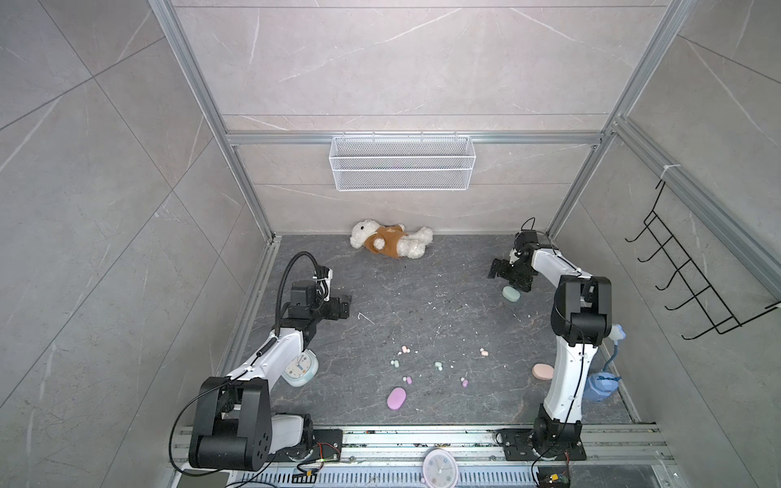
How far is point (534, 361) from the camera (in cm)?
90.0
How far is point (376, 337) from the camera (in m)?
0.943
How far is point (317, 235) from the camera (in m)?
1.234
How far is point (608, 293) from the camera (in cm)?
58.8
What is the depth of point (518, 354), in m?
0.912
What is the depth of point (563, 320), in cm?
59.6
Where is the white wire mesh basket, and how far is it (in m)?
(402, 166), 0.959 m
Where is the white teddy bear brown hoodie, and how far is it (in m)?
(392, 239), 1.092 m
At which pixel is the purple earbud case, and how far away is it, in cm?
(397, 397), 80.8 cm
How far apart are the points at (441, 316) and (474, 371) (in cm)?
19.9
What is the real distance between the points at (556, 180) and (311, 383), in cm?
107.2
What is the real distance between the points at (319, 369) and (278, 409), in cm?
14.4
